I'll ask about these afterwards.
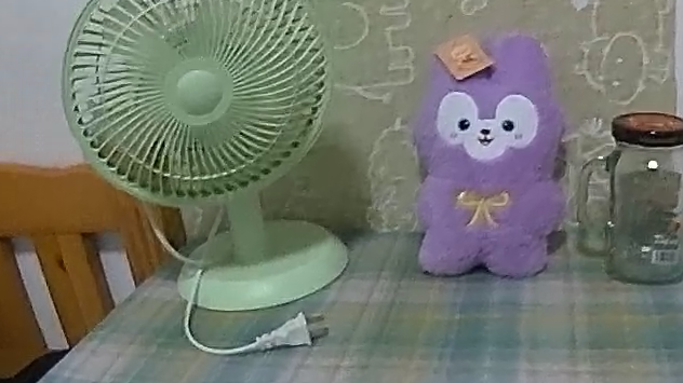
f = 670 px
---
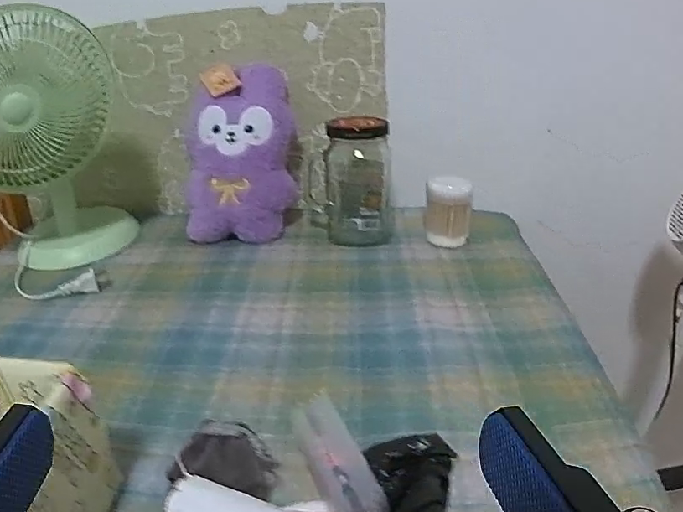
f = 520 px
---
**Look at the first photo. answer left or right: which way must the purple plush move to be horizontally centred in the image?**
left

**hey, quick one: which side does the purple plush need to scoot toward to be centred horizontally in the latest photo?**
right

